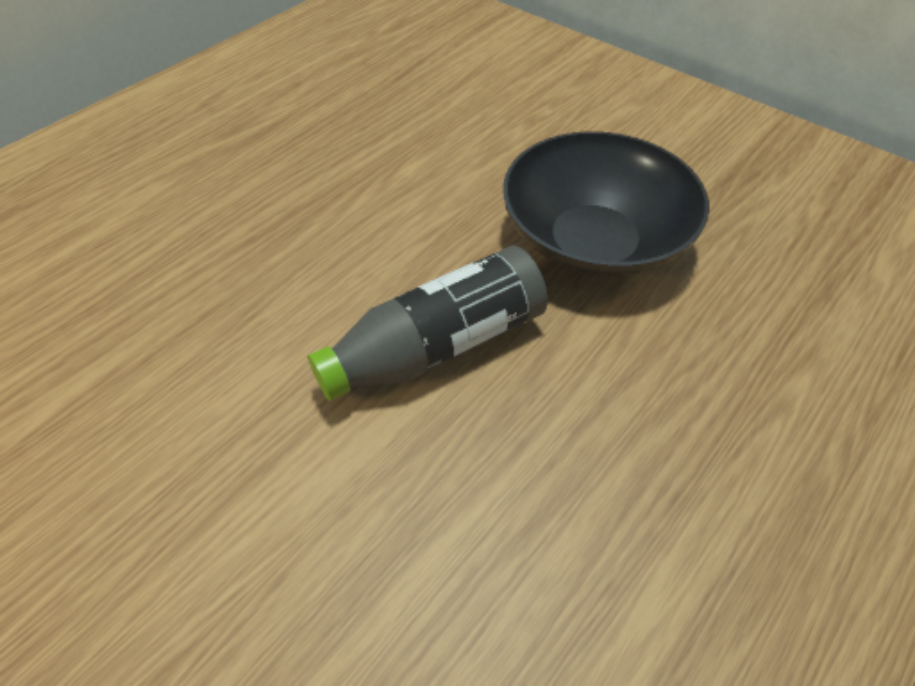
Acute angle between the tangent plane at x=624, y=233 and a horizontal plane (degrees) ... 0
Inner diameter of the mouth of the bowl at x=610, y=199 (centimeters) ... 14
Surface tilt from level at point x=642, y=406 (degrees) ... 0
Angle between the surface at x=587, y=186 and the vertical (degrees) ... 56
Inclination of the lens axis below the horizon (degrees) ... 52
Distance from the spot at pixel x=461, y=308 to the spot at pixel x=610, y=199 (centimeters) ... 19
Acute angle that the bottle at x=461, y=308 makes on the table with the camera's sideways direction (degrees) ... 32
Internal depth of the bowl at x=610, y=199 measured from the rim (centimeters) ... 4
